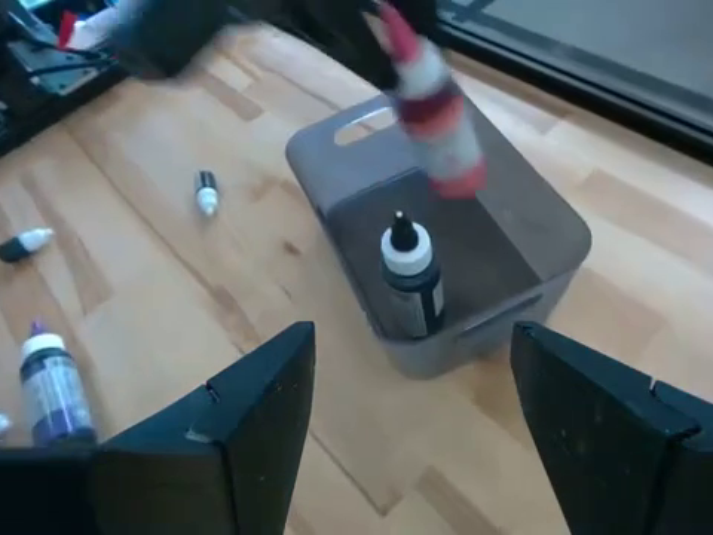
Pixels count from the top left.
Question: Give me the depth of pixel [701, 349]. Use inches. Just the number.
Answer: 11.7

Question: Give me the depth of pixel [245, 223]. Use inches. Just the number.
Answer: 17.1

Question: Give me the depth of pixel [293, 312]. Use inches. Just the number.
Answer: 14.8

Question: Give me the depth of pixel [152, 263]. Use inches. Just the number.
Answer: 17.0

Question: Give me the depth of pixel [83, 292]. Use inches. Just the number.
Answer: 16.9

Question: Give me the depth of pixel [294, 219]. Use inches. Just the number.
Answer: 16.7

